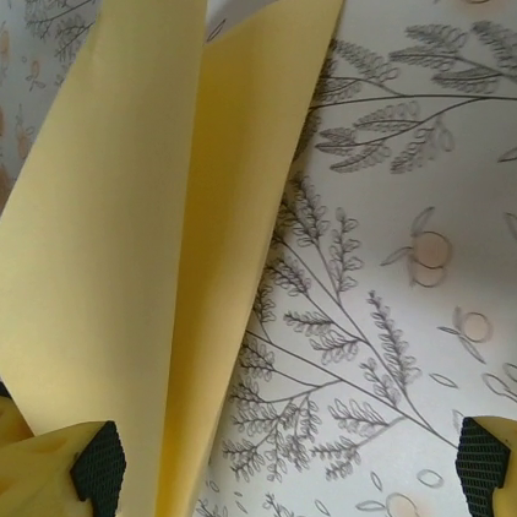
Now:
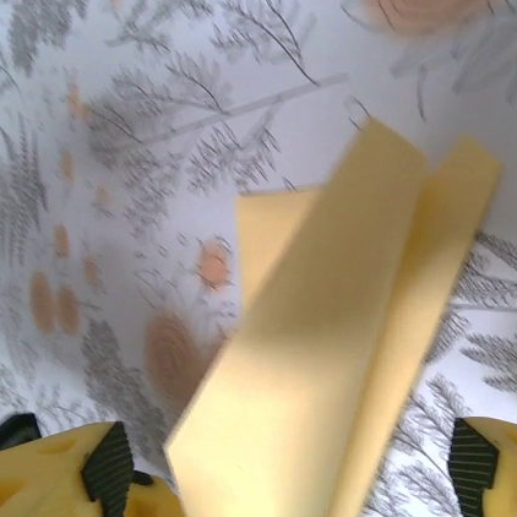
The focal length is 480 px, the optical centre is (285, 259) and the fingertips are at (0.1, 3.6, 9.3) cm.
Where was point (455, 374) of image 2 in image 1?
[310, 167]
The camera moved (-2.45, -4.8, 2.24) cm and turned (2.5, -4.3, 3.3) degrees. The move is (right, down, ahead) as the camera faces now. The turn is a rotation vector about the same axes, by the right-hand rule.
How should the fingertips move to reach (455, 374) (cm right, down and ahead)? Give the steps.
In image 1: (310, 167)
Lens distortion: small
Corrected for the turn = (310, 167) rotated by (-2.5, 4.3, -3.3) degrees = (341, 186)
Disparity in y = 186 - 374 = -188 px
Pixels from centre = 186 - 259 = -73 px
Depth = (focal length × move down - pixels from centre × move ahead) / disparity = (480 × (-4.8) - (-73) × 2.24) / (-188) = (-2304 - (-163.52)) / (-188) = -2140.48 / (-188) = 11.4 cm
Right of the camera = (x - centre x) × depth / focal length = (455 - 285) × 11.4 / 480 = 4.0 cm
Down from the camera = (y - centre y) × depth / focal length = (374 - 259) × 11.4 / 480 = 2.7 cm
Offset = (right, down, depth) - fingertips = (4.0, 2.7, 11.4) - (0.1, 3.6, 9.3) = (3.9, -0.9, 2.1) cm
Between the fingers? no
